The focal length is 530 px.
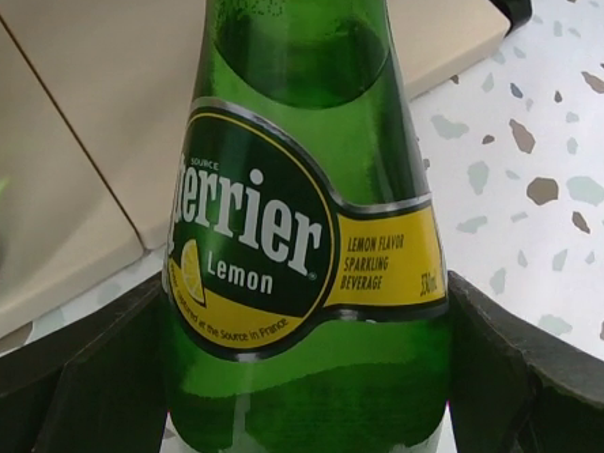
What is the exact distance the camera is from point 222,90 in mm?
82

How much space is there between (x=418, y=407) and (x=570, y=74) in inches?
11.58

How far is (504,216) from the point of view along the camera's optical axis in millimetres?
275

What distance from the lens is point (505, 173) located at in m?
0.28

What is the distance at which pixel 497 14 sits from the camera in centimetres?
28.9

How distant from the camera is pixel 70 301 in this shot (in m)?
0.23

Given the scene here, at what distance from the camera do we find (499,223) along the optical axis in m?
0.27

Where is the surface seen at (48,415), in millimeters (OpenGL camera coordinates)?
(-36, -27, -80)

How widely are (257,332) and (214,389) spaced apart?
0.65 inches

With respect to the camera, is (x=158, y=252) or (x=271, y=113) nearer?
(x=271, y=113)

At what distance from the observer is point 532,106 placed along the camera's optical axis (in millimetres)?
304

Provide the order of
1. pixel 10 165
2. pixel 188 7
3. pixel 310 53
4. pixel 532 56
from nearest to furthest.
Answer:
pixel 310 53 → pixel 10 165 → pixel 188 7 → pixel 532 56

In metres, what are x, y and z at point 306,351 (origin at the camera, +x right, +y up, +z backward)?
(0.001, -0.021, -0.089)

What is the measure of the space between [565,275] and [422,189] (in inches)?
8.33

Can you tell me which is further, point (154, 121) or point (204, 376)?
point (154, 121)

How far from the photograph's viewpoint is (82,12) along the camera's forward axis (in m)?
0.25

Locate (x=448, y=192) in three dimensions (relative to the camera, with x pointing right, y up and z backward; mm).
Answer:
(77, 18, -275)

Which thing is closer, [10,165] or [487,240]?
[10,165]

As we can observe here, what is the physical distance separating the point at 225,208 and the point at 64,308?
17.4 cm

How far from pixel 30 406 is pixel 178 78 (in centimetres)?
19.7

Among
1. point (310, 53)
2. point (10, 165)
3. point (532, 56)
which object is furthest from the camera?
point (532, 56)

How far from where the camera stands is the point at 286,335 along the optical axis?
8.8 cm

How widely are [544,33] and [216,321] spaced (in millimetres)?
324
